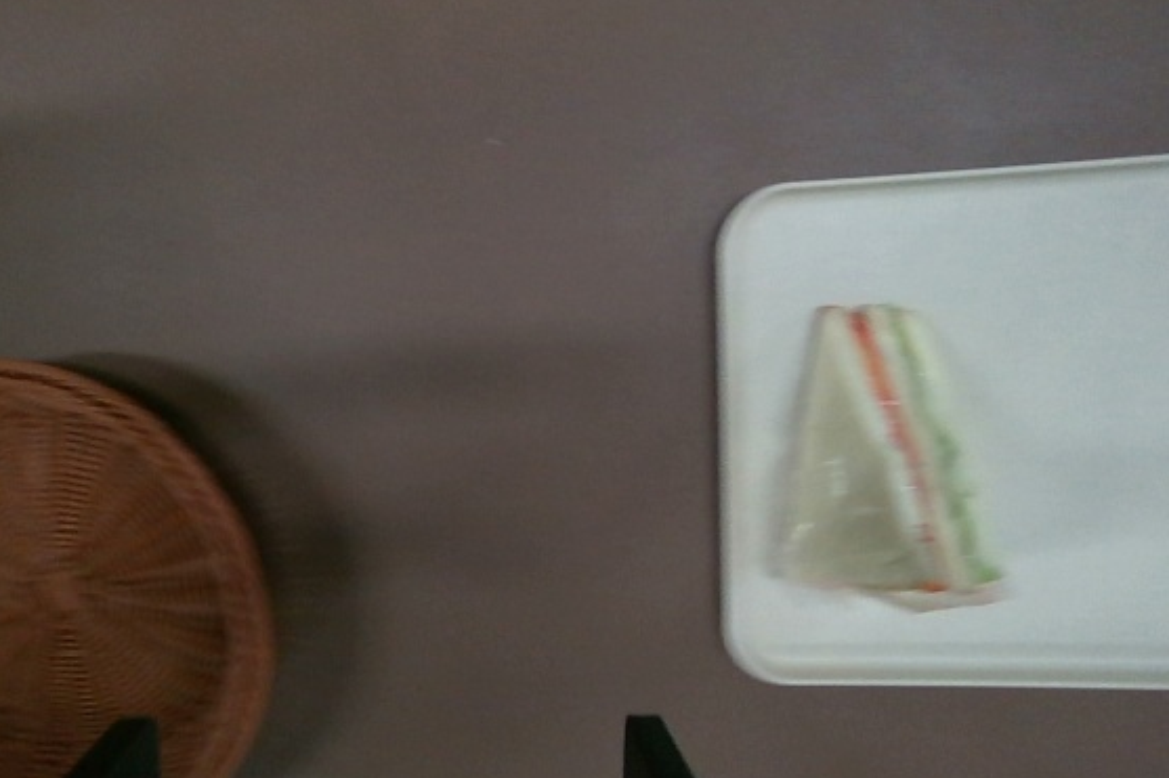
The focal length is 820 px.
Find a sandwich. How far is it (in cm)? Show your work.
Position in the image: (882, 512)
Edges: (886, 594), (925, 324)
Apparent span = √((925 - 886)² + (594 - 324)²) = 273 px
Physical span ≈ 14.0 cm
Depth = focal length · physical span / apparent span = 820 · 14.0 / 273 = 42.1 cm
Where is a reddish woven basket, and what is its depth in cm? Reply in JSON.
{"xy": [43, 571], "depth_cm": 49.8}
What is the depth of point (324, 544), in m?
0.478
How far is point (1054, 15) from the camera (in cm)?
37.7
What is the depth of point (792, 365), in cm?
41.9
